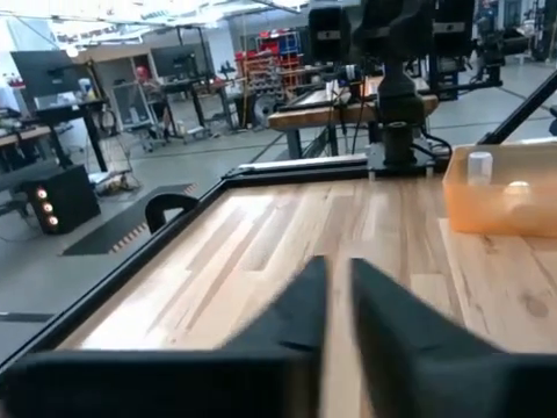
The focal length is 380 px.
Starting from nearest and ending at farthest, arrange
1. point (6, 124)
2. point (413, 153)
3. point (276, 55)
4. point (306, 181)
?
point (413, 153), point (306, 181), point (6, 124), point (276, 55)

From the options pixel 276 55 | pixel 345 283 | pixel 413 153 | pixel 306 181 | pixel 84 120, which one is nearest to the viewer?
pixel 345 283

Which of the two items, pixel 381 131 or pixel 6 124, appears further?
pixel 6 124

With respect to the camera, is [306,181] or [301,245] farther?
[306,181]

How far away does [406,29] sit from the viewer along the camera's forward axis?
40.5cm

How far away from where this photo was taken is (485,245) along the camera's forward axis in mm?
432

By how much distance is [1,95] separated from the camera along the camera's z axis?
3808mm

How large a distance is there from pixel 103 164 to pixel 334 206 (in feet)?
13.80

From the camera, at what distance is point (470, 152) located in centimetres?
57.0

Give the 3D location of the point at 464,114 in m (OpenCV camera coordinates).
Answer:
(1.927, -0.978, 3.737)

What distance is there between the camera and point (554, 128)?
74.57 inches

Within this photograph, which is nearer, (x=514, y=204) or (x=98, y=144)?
(x=514, y=204)

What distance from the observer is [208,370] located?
36 millimetres

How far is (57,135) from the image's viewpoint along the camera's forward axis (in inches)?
148.91

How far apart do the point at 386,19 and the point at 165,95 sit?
17.192 ft

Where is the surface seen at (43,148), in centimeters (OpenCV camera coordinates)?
(-227.9, -59.3, 382.7)

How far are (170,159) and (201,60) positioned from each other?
1412mm

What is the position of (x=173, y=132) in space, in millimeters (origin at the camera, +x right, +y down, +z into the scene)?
(-1497, -1093, 5549)

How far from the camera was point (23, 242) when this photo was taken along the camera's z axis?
3.33 metres

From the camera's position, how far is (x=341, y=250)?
486 millimetres

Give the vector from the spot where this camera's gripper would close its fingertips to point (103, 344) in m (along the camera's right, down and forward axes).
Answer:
(-0.198, 0.119, 0.290)

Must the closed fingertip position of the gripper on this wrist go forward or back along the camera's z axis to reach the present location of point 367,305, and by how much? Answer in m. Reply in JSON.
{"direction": "back", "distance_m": 0.025}

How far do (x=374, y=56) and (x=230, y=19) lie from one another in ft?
16.29

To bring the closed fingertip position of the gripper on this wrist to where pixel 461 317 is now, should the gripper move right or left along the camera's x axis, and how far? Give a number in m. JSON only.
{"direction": "right", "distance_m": 0.149}

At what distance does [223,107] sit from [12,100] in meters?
2.43

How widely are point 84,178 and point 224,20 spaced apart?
8.872 ft

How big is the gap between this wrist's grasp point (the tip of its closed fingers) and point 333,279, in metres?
0.33
